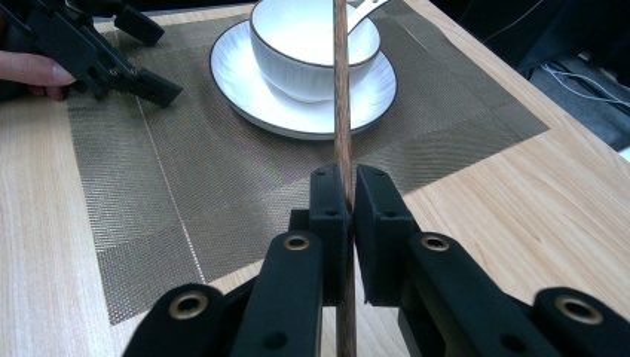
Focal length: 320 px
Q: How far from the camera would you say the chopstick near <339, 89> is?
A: 13.4 cm
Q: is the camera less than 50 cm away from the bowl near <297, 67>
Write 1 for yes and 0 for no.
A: 1
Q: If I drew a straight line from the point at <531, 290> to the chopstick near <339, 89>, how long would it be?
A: 23.0 cm
